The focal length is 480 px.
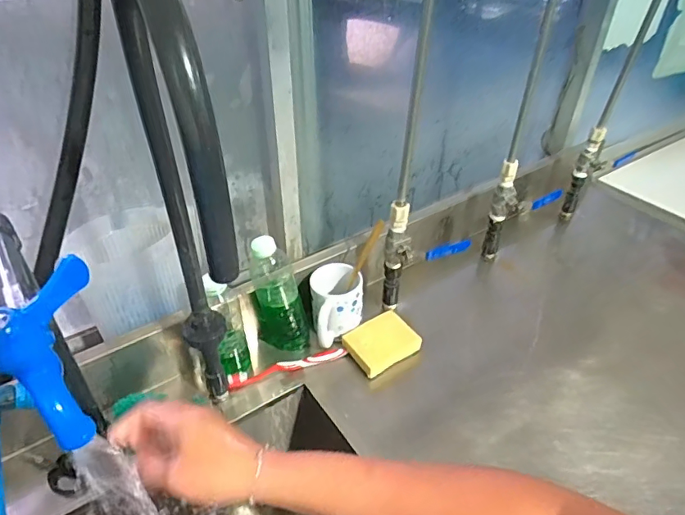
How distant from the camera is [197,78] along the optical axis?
252mm

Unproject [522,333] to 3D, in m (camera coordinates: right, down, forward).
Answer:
(0.363, 0.153, 0.973)

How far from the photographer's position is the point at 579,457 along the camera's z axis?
2.071ft

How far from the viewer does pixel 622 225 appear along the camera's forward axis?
1.107 metres

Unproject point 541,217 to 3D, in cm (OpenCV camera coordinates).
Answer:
(43.9, -8.8, 106.5)

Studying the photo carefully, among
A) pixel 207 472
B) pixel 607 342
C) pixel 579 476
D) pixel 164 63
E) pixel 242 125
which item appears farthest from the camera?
pixel 607 342

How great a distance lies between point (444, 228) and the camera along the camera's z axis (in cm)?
92.9

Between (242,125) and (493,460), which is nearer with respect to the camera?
(493,460)

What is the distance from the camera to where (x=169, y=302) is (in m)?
0.652

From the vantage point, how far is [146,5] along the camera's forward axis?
24.6cm

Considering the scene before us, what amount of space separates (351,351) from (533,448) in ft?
0.913

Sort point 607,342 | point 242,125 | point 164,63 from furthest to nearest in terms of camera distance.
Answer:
point 607,342, point 242,125, point 164,63

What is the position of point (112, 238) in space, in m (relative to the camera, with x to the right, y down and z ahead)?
(-0.330, -0.028, 0.691)

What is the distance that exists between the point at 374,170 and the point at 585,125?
548mm

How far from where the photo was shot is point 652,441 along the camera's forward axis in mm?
640

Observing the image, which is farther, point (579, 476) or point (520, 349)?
point (520, 349)

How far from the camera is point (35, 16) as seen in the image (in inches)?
20.26

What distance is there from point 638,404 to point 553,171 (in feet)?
1.778

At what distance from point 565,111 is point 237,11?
2.524 feet

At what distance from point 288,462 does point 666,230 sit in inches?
39.64

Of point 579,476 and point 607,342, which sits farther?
point 607,342

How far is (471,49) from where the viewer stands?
2.873 feet

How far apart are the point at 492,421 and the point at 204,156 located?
0.571 meters
